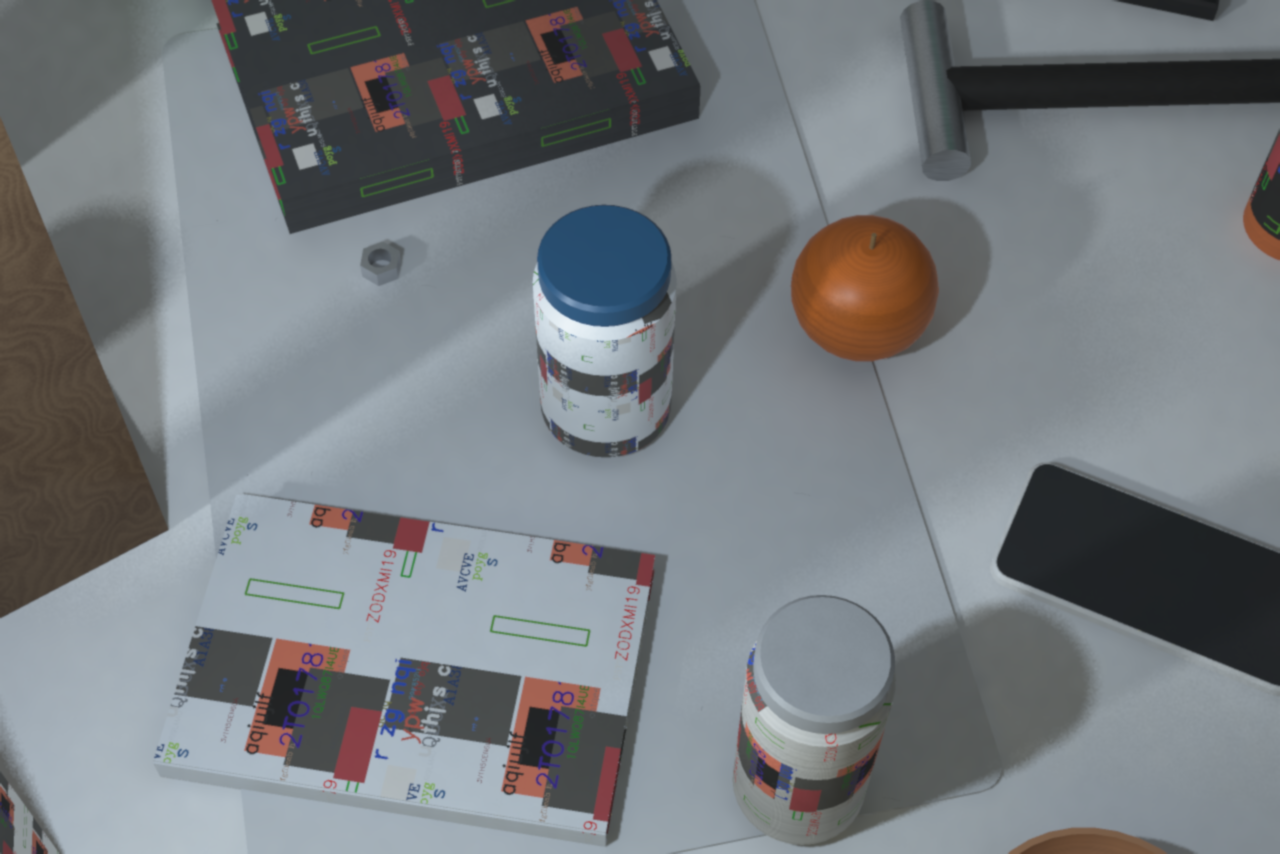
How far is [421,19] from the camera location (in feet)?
3.59

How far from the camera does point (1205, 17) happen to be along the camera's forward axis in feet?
3.73

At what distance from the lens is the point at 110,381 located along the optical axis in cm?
100.1

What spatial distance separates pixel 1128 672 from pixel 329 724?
373mm

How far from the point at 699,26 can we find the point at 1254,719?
0.50 metres

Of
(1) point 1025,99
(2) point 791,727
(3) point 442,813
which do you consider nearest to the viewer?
(2) point 791,727

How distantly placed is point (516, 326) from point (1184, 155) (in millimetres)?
387

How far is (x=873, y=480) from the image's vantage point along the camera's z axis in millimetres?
971

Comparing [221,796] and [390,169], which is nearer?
[221,796]

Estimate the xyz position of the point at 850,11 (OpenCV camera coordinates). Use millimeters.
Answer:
(123, -243, 1141)

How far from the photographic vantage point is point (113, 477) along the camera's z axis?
89.7 centimetres

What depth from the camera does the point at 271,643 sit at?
35.58 inches

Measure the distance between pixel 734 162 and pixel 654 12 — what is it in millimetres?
100

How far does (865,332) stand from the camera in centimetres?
96.2

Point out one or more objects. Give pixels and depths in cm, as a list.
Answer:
- book (412, 669): 89.7 cm
- nut (378, 255): 103.6 cm

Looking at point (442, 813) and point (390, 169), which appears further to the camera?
point (390, 169)

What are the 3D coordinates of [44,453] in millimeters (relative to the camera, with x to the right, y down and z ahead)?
(-261, 12, 854)

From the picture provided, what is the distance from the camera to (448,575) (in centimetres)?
92.3
